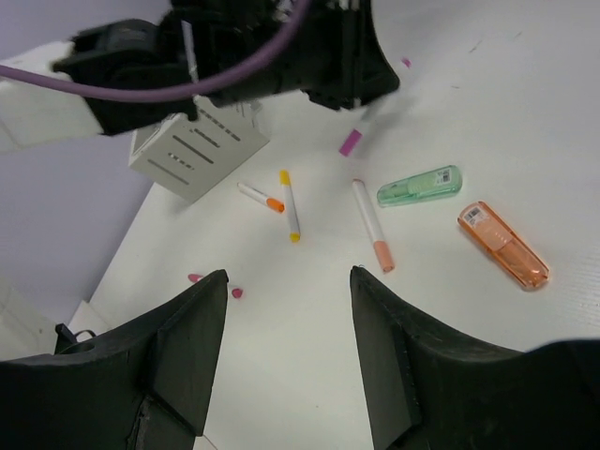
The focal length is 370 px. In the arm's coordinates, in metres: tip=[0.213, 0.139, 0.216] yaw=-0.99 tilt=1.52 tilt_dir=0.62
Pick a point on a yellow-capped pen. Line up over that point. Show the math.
Yellow-capped pen: at (289, 205)
Where the gripper would land: (459, 376)
Error right in the picture ≈ -0.155 m
Error up in the picture ≈ 0.233 m
Picture right, in the arm's axes = (cos(yaw), sin(yaw)) = (cos(-0.99), sin(-0.99)) = (0.549, -0.836)
Picture up, in the arm's axes = (-sin(yaw), cos(yaw)) = (0.836, 0.549)
Move = error right · picture right + error up · picture up = -0.155 · (0.549, -0.836) + 0.233 · (0.836, 0.549) = (0.110, 0.257) m
Target = tip + move = (0.213, 0.139) + (0.110, 0.257) = (0.323, 0.396) m
Distance to move = √(0.110² + 0.257²) = 0.280 m
Lined up to begin with (within 0.02 m)? 0.280 ≥ 0.02, so no
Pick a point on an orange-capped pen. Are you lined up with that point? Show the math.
Orange-capped pen: at (260, 197)
Where the gripper would land: (459, 376)
Error right in the picture ≈ -0.206 m
Error up in the picture ≈ 0.274 m
Picture right, in the arm's axes = (cos(yaw), sin(yaw)) = (cos(-0.99), sin(-0.99)) = (0.549, -0.836)
Picture up, in the arm's axes = (-sin(yaw), cos(yaw)) = (0.836, 0.549)
Move = error right · picture right + error up · picture up = -0.206 · (0.549, -0.836) + 0.274 · (0.836, 0.549) = (0.116, 0.323) m
Target = tip + move = (0.213, 0.139) + (0.116, 0.323) = (0.329, 0.462) m
Distance to move = √(0.116² + 0.323²) = 0.343 m
Lined up (within 0.02 m)? 0.343 ≥ 0.02, so no
